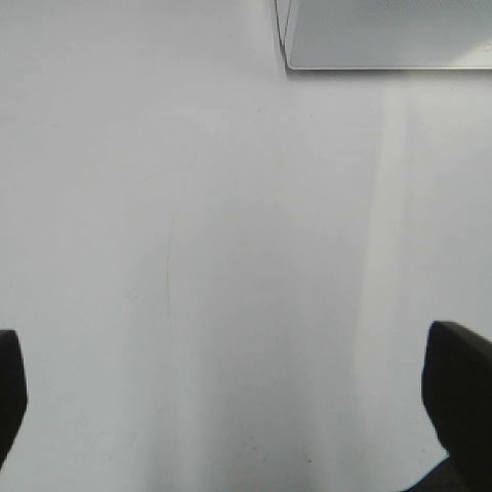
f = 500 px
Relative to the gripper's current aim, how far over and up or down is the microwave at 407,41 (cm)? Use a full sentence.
For a straight-on approach to the microwave at 407,41, shift the end effector 16.8 centimetres to the right and 6.3 centimetres up.
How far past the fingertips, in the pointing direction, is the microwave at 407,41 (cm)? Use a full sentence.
Along the gripper's pointing direction, the microwave at 407,41 lies ahead of the fingertips by 36.5 centimetres.
